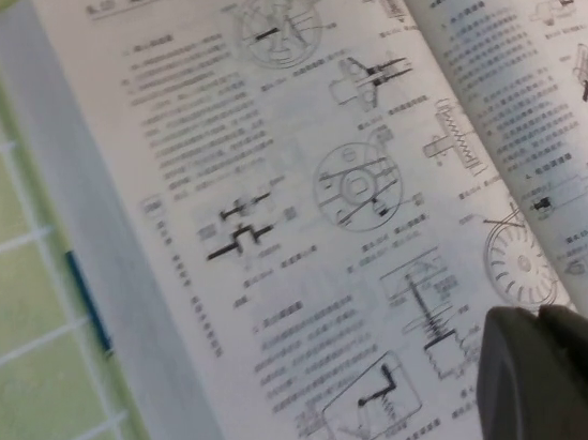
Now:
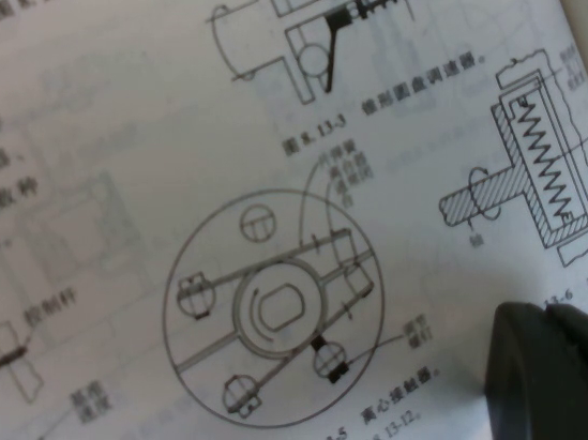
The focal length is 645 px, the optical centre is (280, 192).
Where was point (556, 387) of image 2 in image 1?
on the gripper
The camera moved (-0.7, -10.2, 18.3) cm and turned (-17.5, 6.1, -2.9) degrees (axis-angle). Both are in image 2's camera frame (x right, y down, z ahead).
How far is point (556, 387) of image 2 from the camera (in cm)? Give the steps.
In image 1: it moves with the camera, so can't triangulate
Depth by eye ≈ 7.1 cm
